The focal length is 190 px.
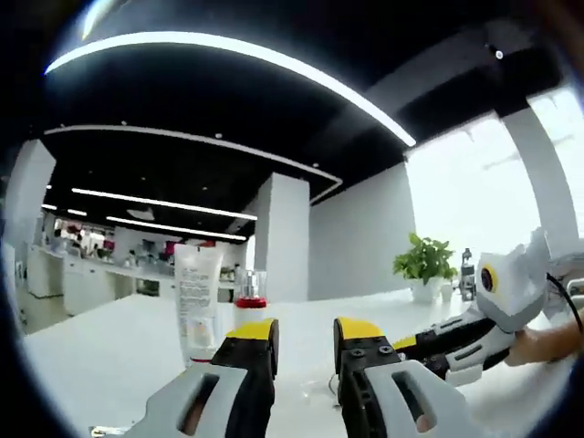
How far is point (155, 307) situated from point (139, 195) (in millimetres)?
4654

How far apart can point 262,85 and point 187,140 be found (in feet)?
4.78

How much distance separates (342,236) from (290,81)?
8.799 feet

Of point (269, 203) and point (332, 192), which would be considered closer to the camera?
point (269, 203)

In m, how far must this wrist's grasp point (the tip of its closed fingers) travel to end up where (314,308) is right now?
0.80

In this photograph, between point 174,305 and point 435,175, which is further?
point 435,175

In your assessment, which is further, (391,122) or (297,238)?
(297,238)

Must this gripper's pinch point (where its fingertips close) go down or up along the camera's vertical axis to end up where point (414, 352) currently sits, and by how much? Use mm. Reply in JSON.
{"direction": "down", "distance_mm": 74}

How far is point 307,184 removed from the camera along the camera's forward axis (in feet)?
11.50

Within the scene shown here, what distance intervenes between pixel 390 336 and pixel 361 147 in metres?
2.86

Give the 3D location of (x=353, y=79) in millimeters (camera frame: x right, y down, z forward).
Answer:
(566, -1637, 1575)

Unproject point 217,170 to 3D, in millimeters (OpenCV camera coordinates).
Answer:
(-1509, -1092, 3143)

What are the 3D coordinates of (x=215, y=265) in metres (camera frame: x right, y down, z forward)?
(-0.102, 0.041, 0.212)

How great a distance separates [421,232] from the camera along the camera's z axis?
2207mm

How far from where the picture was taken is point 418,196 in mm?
2297

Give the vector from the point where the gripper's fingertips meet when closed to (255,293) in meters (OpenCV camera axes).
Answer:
(-0.054, 0.026, 0.100)

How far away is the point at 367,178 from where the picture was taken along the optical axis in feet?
10.43

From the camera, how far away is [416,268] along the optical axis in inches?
32.74

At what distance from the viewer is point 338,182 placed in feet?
12.02

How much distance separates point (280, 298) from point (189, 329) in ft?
9.00

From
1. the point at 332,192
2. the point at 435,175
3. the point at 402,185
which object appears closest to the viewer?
the point at 435,175

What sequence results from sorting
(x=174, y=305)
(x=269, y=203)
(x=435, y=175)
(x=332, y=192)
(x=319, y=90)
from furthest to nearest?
1. (x=332, y=192)
2. (x=269, y=203)
3. (x=435, y=175)
4. (x=319, y=90)
5. (x=174, y=305)

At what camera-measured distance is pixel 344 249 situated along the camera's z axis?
3.39m

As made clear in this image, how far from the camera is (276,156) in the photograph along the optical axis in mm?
2838

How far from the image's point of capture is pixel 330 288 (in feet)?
11.46

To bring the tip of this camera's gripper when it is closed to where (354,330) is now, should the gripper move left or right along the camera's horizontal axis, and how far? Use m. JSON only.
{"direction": "right", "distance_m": 0.028}

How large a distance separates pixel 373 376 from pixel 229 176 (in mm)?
3728
